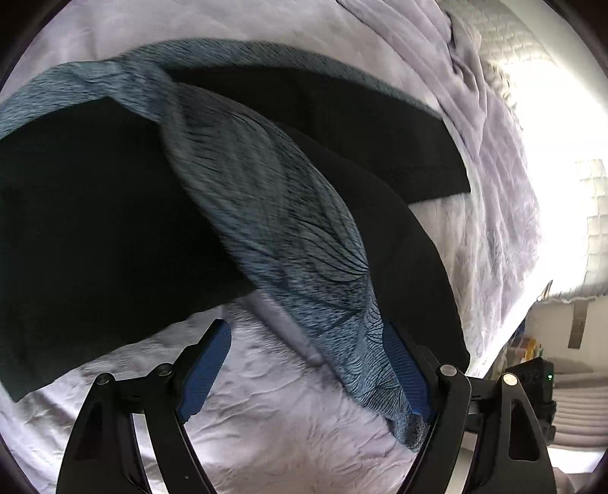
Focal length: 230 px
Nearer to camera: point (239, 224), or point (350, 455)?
point (239, 224)
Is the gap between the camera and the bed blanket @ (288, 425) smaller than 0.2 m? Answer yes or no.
yes
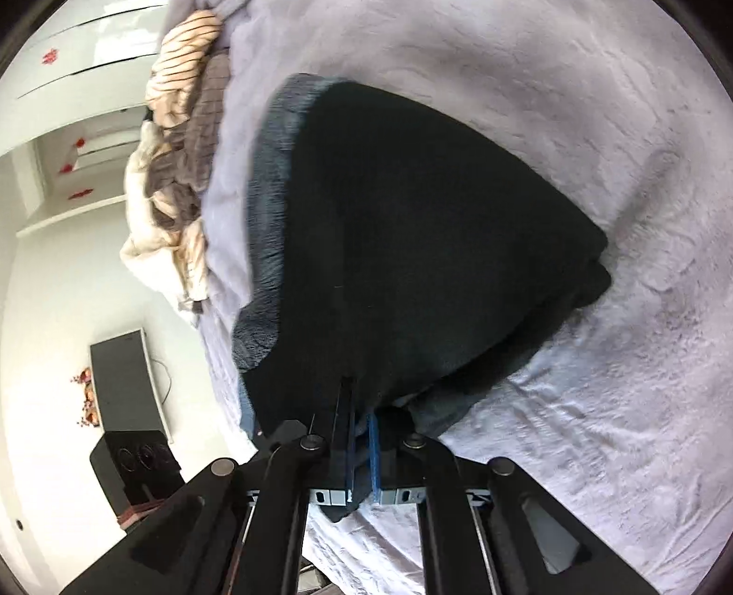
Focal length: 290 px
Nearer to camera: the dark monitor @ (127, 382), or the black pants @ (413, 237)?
the black pants
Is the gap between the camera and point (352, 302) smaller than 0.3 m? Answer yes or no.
yes
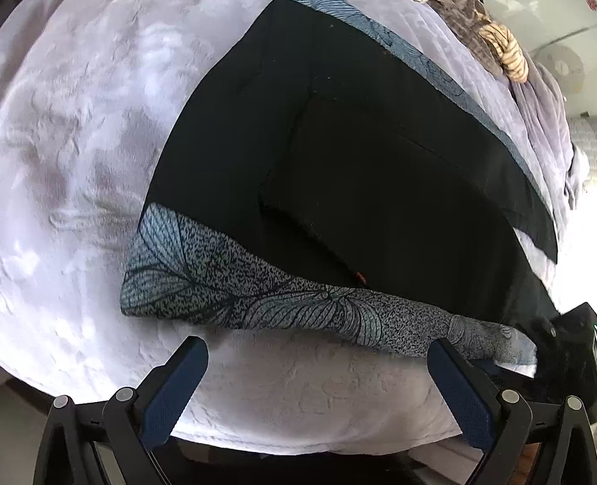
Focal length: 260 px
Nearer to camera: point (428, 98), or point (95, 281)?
point (95, 281)
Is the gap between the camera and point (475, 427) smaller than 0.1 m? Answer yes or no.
yes
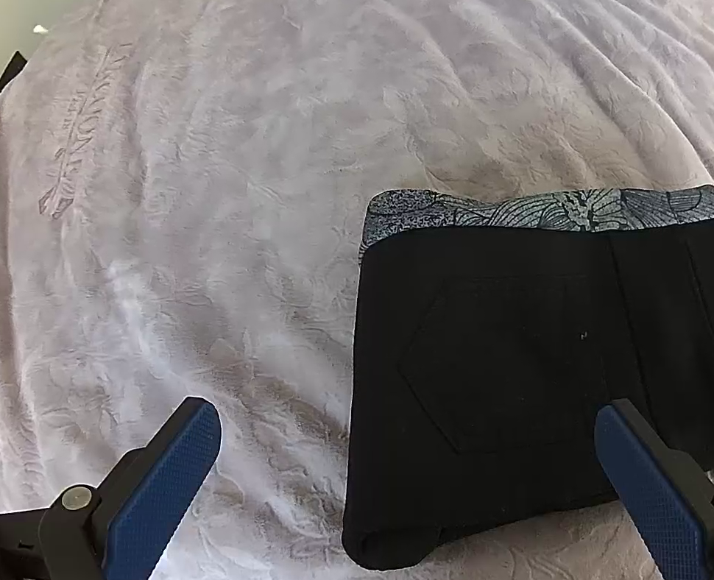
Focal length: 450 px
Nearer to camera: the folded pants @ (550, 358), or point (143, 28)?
the folded pants @ (550, 358)
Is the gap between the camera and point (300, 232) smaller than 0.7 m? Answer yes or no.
yes
